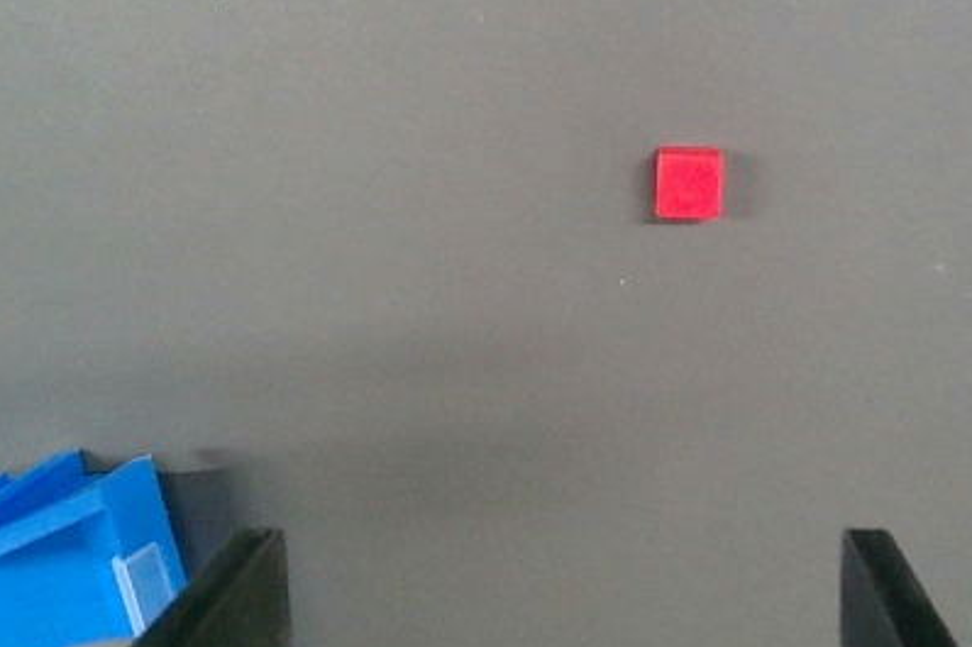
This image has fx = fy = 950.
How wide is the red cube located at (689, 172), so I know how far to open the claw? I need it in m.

0.036 m or so.

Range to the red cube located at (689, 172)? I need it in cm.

It's about 53.9 cm away.

